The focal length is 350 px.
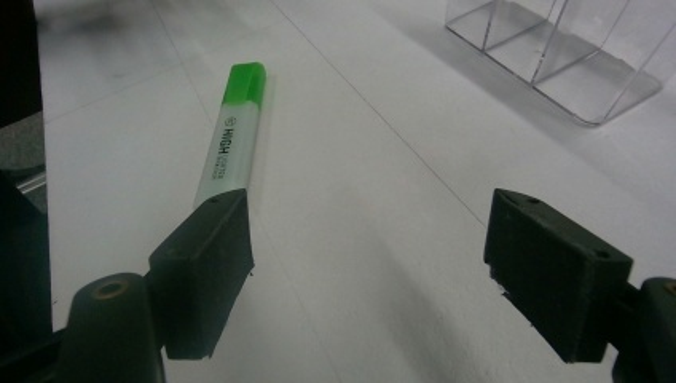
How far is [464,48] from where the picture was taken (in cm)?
23.6

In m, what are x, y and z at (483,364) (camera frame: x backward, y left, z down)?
(-0.133, -0.057, 0.066)

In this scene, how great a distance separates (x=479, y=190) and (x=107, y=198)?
20.8cm

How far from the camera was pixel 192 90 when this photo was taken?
0.812ft

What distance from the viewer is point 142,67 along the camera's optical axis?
27.0cm

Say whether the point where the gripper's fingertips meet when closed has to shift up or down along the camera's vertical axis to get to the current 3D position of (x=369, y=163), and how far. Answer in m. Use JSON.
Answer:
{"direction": "up", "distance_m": 0.024}

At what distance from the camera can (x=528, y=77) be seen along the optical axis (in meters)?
0.213

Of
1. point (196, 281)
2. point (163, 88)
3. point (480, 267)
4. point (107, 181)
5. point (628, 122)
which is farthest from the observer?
point (163, 88)

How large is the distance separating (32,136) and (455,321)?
1487 mm

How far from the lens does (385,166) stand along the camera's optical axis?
189 mm

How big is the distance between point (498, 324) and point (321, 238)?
0.279 ft

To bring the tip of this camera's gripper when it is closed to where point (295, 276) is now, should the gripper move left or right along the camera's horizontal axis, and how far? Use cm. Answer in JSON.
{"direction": "left", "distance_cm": 2.8}

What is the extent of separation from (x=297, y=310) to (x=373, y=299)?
1.34 inches

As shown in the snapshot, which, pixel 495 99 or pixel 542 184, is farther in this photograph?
pixel 495 99

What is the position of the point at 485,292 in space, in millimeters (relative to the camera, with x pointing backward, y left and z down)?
(-147, -64, 43)

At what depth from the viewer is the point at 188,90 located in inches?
9.76

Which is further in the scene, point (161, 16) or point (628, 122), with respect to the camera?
point (161, 16)

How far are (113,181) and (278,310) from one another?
0.447 ft

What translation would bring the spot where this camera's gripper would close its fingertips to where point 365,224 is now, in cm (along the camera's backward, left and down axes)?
(-5.9, -0.5, 0.8)

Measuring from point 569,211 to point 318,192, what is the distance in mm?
123

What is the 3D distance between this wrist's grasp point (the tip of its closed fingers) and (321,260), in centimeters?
5.9

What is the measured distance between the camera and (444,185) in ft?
0.584

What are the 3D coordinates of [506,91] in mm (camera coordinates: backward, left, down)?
(-210, -103, -61)

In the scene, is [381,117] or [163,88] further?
[163,88]

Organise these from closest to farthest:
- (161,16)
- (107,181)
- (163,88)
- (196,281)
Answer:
(196,281) → (107,181) → (163,88) → (161,16)

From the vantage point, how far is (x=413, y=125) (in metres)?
0.203

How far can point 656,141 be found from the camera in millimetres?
178
